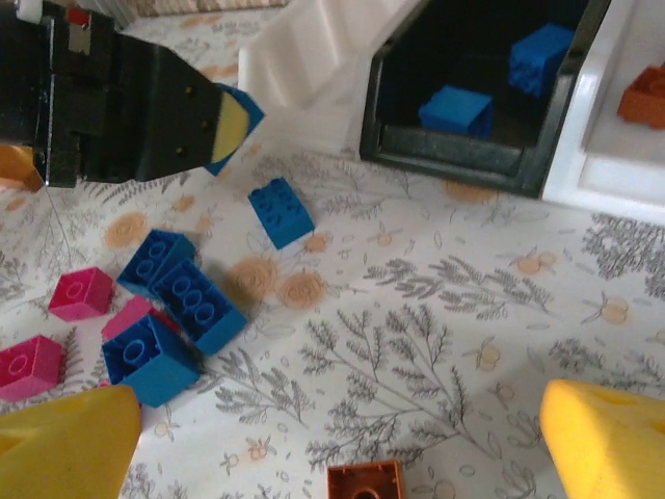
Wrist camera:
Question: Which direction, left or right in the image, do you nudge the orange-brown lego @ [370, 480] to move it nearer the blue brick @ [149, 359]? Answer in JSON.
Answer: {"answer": "left"}

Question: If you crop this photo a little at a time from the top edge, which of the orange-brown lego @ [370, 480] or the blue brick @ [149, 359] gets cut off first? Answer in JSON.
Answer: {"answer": "the blue brick"}

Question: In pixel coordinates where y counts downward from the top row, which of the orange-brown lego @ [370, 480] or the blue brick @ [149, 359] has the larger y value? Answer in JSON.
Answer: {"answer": "the orange-brown lego"}

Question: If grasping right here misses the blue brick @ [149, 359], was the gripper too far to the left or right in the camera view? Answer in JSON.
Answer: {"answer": "right"}

